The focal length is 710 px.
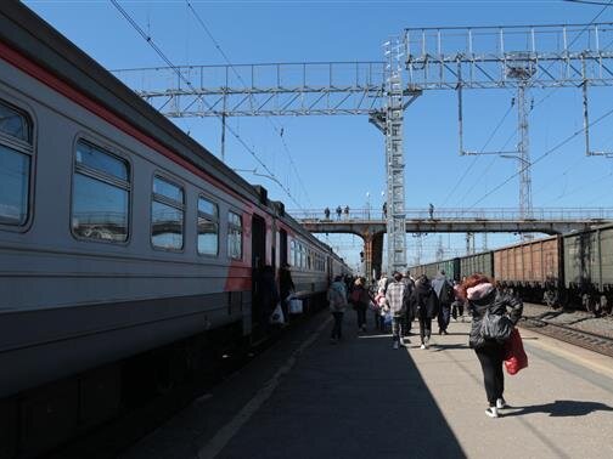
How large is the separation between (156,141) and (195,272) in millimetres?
1740

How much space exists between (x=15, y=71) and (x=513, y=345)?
5.38 meters

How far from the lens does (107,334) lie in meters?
5.31

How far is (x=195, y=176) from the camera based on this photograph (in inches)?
310

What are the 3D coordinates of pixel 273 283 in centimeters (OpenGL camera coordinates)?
(-57, -92, -1208)

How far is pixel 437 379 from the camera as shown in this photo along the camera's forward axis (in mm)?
9766

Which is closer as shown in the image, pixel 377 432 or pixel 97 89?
pixel 97 89

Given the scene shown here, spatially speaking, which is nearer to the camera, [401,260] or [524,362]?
[524,362]

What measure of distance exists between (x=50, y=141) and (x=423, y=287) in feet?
35.8

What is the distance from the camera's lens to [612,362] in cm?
1133

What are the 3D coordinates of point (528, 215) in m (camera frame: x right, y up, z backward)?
(22.46, 1.41, -71.87)

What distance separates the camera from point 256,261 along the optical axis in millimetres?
12172

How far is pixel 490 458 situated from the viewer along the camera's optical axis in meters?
5.80

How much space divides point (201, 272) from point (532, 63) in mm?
20679

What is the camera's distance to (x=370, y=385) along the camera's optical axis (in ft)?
30.7

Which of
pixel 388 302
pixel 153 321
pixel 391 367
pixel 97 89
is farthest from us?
pixel 388 302

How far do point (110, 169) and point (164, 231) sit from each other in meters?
1.35

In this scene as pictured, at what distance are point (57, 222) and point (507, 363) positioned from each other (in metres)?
4.80

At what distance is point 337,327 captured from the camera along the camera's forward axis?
15057 millimetres

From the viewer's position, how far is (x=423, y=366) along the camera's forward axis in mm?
11071

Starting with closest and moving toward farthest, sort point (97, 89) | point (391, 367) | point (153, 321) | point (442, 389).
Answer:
point (97, 89)
point (153, 321)
point (442, 389)
point (391, 367)

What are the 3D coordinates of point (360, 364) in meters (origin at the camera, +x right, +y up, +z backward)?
(0.86, -2.16, -11.34)
